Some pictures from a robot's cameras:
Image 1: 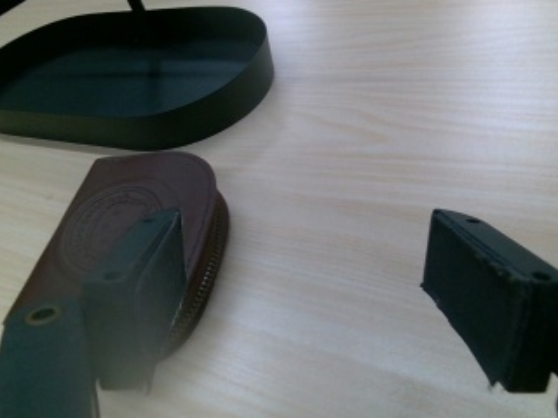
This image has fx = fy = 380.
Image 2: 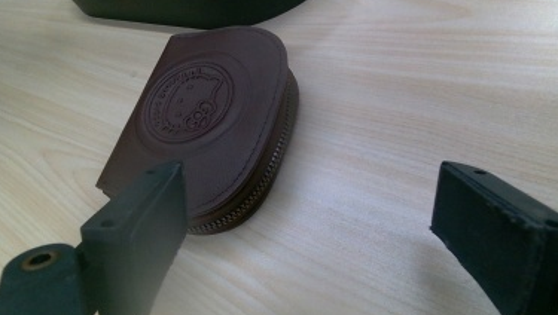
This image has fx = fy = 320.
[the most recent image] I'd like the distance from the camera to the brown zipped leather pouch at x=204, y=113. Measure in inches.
6.1 in
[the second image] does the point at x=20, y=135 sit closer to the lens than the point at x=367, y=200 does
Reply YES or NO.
NO
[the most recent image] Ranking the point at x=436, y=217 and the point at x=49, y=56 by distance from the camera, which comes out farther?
the point at x=49, y=56
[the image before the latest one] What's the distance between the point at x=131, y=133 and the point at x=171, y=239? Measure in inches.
7.4 in
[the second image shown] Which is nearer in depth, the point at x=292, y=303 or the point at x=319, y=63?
the point at x=292, y=303
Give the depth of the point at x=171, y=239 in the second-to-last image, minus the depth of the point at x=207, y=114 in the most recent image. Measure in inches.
-2.5 in
